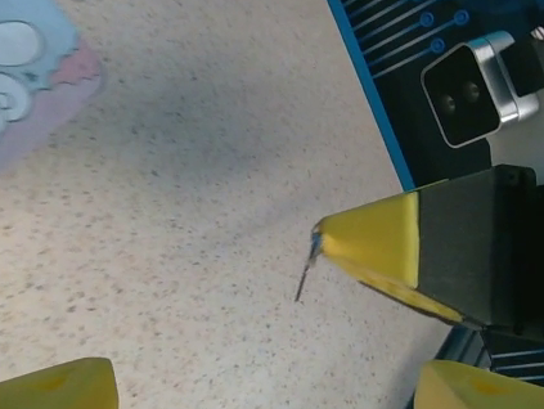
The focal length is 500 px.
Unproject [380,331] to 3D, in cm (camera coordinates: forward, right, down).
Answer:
(50.9, 10.9, 12.8)

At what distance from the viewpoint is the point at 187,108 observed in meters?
0.39

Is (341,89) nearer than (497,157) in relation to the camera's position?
No

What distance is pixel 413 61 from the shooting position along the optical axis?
0.68 meters

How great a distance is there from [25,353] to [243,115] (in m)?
0.27

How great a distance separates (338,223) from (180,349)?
6.72 inches

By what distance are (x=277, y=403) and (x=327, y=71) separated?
15.02 inches

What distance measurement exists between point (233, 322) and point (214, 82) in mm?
198

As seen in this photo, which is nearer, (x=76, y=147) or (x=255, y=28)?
(x=76, y=147)

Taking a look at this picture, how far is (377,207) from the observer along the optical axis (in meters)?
0.19

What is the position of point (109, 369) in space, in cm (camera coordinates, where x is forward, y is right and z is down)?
(9.1, -3.0, 3.0)

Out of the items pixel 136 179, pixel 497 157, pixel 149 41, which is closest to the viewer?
pixel 497 157

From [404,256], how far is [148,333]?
18.1 centimetres

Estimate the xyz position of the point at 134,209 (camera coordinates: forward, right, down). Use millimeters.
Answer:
(320, -89, 3)

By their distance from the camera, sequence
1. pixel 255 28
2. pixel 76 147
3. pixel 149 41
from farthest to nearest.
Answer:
pixel 255 28 > pixel 149 41 > pixel 76 147

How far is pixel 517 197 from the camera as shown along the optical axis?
20.0 centimetres

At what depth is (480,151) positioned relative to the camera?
0.66 metres

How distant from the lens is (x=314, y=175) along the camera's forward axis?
1.639 feet

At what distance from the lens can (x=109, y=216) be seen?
0.30 metres

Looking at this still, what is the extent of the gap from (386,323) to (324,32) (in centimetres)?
35.2

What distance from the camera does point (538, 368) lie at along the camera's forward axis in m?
0.67

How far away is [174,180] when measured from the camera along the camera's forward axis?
0.35 metres

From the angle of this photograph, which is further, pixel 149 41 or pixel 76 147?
pixel 149 41
